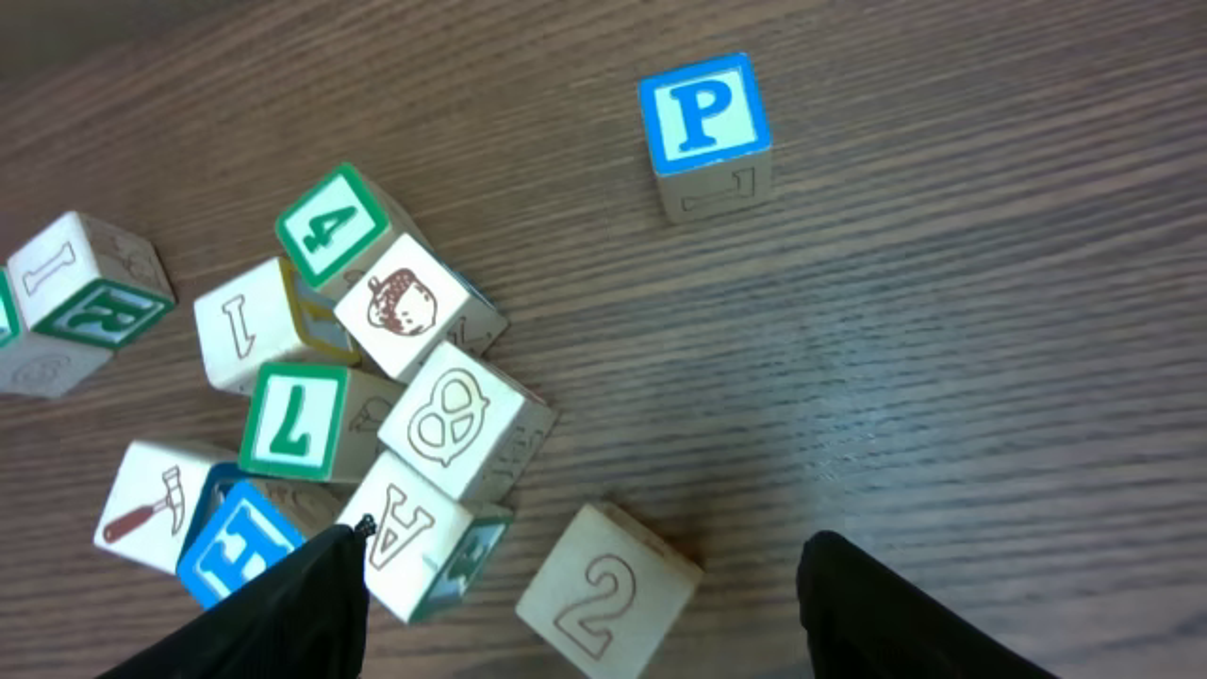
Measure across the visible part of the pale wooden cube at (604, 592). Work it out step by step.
Actual size ≈ 3.0 cm
Edges: (548, 555), (665, 633)
Apparent size = sqrt((665 - 548)^2 + (633 - 555)^2) = 141 px
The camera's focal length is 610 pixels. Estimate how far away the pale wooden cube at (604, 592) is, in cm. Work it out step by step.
Distance from the camera = focal length * actual size / apparent size = 610 * 3.0 / 141 = 13.0 cm
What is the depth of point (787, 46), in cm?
19.0
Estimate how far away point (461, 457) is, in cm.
14.9
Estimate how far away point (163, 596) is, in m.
0.19
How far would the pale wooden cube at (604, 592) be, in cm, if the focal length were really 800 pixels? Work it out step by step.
Distance from the camera = focal length * actual size / apparent size = 800 * 3.0 / 141 = 17.0 cm
